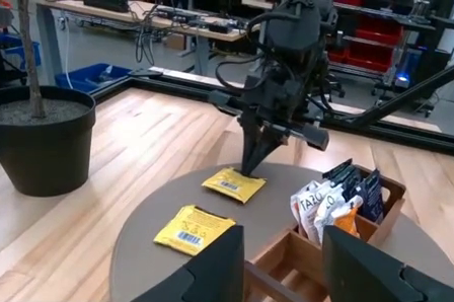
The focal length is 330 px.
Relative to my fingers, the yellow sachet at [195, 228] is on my left.
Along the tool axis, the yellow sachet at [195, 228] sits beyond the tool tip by twenty-three centimetres.
